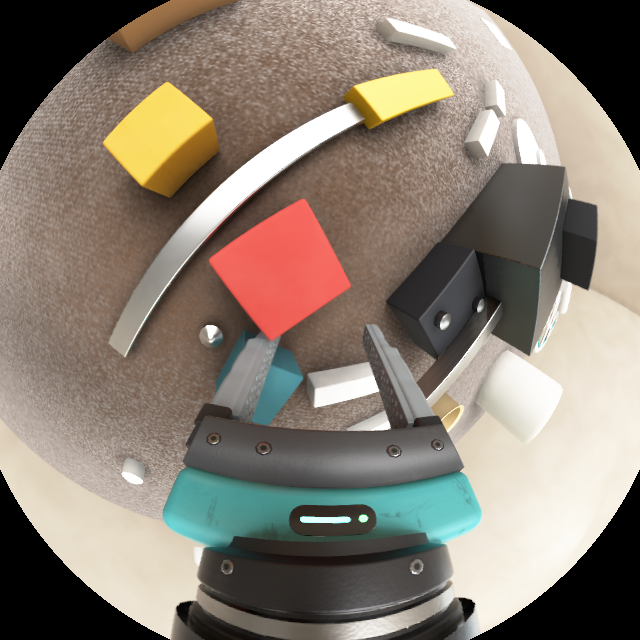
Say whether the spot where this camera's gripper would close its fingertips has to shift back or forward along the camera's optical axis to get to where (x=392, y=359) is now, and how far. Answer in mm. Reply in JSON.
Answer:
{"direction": "back", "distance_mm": 51}

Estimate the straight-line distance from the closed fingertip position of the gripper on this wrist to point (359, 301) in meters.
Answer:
0.051

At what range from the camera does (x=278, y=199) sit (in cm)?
13.6

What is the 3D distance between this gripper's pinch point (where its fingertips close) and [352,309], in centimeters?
4.3

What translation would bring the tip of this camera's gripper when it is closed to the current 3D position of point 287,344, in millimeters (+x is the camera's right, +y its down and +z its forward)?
(-31, 13, 18)

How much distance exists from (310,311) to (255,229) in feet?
0.184

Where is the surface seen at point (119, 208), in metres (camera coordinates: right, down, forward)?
(-0.149, -0.083, 0.092)

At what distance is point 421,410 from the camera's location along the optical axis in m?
0.078

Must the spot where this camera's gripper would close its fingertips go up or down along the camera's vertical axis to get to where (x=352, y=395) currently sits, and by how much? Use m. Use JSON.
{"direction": "down", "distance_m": 0.068}

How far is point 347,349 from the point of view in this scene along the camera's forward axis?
21.2 cm

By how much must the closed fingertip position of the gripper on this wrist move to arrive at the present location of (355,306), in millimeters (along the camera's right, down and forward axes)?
(31, -21, 27)

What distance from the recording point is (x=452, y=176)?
0.173m

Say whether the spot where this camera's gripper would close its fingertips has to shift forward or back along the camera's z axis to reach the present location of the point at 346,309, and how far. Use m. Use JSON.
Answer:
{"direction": "forward", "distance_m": 0.025}

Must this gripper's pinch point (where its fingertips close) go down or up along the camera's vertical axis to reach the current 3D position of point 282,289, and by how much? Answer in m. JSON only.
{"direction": "up", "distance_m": 0.025}

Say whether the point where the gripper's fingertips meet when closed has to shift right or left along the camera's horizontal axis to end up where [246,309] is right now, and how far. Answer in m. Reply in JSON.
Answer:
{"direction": "left", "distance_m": 0.042}

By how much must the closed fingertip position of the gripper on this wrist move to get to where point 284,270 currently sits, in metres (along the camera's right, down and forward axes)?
(-0.021, -0.035, -0.058)

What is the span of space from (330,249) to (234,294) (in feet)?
0.189

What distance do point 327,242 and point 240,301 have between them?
0.187 feet

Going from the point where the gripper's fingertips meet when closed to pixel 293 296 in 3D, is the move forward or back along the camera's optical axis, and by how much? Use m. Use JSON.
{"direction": "back", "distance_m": 0.050}

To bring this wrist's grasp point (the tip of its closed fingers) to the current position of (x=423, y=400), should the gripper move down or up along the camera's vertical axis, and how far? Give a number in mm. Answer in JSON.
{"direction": "down", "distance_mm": 28}
